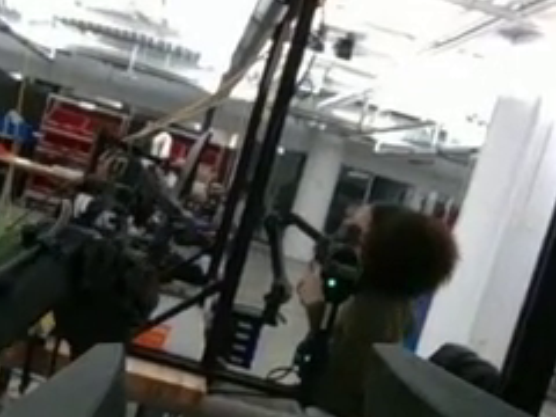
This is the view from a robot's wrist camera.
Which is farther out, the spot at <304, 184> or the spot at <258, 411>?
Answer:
the spot at <304, 184>
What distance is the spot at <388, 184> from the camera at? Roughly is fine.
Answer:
roughly 542 cm
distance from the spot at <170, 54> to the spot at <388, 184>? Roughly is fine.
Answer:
roughly 181 cm
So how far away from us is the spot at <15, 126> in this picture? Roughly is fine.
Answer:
roughly 525 cm
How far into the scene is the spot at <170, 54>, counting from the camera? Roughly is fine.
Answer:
roughly 544 cm
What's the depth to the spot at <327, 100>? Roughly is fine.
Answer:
roughly 541 cm
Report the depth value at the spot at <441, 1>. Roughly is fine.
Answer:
roughly 530 cm
